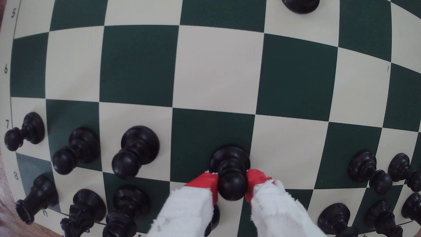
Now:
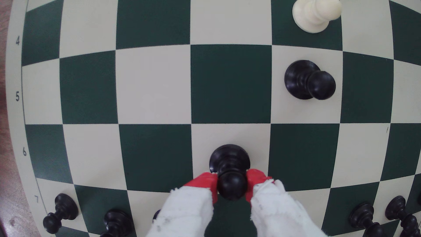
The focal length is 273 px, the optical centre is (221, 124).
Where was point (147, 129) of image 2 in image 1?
[131, 31]
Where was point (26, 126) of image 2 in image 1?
[14, 41]
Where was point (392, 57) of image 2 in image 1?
[388, 0]
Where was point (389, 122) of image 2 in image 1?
[390, 60]
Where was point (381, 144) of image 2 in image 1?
[382, 82]
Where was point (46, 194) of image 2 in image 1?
[17, 116]
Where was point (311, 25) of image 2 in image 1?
out of view
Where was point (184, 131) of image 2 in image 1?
[170, 34]
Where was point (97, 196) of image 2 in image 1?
[67, 112]
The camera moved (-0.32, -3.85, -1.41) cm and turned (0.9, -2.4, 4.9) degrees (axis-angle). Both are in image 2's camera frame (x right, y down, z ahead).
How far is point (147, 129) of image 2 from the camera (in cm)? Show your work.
Same point in image 1: (131, 31)
Lens distortion: too large to triangulate
Estimated depth ≈ 12.4 cm
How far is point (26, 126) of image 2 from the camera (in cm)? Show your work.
Same point in image 1: (14, 41)
Lens distortion: too large to triangulate
Estimated depth ≈ 12.3 cm
